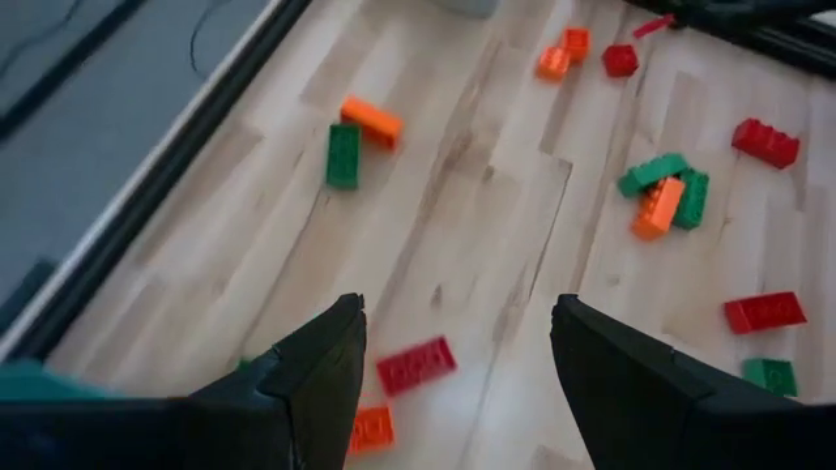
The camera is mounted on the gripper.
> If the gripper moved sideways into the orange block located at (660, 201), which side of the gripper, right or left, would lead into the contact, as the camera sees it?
Right
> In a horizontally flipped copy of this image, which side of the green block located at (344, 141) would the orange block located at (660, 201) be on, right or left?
Left
